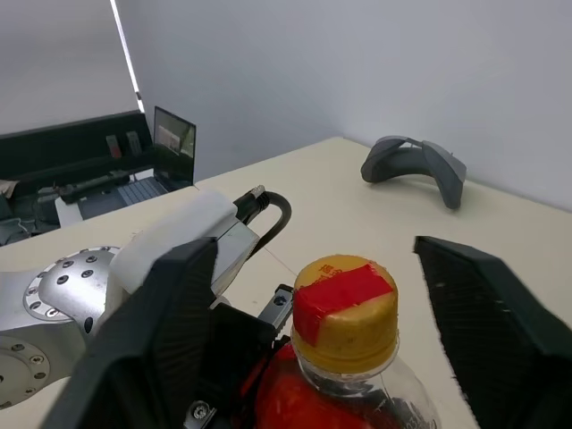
At a constant speed, which of the laptop or the yellow-and-red cap at pixel (344,331) would the camera reach later if heading straight for it?

the laptop

Suppose wrapping paper unrolled sideways across the frame reached the yellow-and-red cap at pixel (344,331) first and the laptop second. Which edge, right or left, did it start at?

right

If the image were mirrored left-to-right, which side would the laptop be on relative to the yellow-and-red cap at pixel (344,331), left or right?

right

Would an on-camera flash light the bottle at pixel (340,375) more strongly than the laptop?

yes

